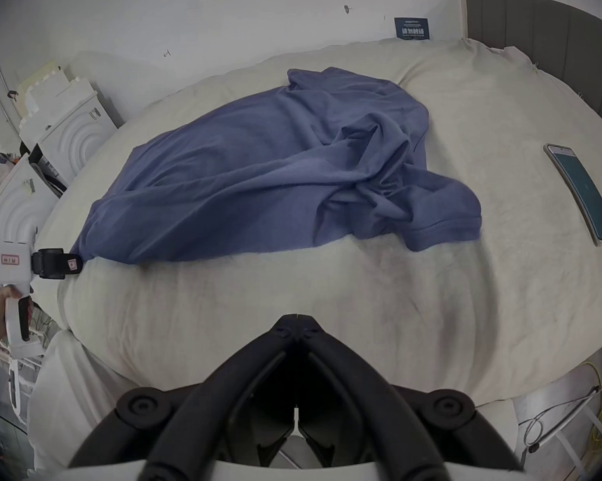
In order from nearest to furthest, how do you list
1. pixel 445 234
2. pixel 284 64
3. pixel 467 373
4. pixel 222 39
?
1. pixel 467 373
2. pixel 445 234
3. pixel 284 64
4. pixel 222 39

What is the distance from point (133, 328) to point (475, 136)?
0.473 meters

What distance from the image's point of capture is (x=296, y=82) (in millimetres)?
335

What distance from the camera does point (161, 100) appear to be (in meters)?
0.921

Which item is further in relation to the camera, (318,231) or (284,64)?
(284,64)

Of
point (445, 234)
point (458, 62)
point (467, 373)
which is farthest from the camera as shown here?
point (458, 62)

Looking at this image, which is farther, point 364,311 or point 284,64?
point 284,64

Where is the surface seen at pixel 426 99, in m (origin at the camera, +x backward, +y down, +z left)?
(-0.265, -0.221, -0.203)

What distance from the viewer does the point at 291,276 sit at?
0.179 m

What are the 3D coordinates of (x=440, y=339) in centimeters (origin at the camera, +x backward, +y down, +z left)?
(-12.2, 7.0, -9.5)

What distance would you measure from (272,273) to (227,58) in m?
1.207

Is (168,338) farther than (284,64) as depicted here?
No

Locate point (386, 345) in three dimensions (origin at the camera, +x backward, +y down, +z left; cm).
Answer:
(-13.3, 7.2, -5.8)

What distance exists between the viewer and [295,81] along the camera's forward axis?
1.106 feet

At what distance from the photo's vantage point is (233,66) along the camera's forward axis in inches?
34.02

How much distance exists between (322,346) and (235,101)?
18.54 inches

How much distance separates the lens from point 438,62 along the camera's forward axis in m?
0.342

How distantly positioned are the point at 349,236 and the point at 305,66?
23.13 inches

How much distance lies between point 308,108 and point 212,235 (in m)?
0.241

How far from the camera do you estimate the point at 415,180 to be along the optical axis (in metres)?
0.173

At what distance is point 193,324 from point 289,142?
23.8cm

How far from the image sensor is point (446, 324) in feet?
0.411

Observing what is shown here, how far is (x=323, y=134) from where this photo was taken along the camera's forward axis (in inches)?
10.01
